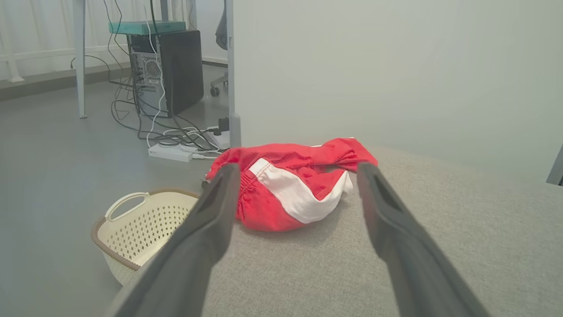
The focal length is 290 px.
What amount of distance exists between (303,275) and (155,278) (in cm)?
22.8

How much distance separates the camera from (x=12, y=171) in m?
1.200

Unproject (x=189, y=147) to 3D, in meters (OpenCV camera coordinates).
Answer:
(-0.413, -0.047, 1.361)

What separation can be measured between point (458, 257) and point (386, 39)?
25.28 inches

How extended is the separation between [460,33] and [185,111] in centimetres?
161.5

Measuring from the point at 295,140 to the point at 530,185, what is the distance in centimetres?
68.3

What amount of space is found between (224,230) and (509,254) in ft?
1.057

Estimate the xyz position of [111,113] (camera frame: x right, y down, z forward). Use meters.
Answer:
(-1.006, -0.266, 1.803)

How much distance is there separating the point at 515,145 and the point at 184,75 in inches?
67.99

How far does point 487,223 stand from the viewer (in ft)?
1.063

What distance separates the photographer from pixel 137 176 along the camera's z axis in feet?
3.857

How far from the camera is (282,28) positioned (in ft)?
2.915

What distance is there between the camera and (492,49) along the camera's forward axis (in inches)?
25.63

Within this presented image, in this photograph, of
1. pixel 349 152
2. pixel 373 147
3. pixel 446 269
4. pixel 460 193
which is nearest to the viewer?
pixel 446 269

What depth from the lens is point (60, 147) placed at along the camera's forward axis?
139.5 cm

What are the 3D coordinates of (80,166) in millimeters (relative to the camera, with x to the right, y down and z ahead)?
(-816, 30, 1242)

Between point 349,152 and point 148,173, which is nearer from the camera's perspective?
point 349,152

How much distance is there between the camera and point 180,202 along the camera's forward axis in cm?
80.4

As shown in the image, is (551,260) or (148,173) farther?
(148,173)

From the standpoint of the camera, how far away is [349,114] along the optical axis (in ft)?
2.914

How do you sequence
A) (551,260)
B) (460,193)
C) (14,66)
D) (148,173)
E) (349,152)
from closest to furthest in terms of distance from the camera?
(551,260)
(460,193)
(349,152)
(148,173)
(14,66)

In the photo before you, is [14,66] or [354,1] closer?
[354,1]

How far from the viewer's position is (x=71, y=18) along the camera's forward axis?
223.6 centimetres
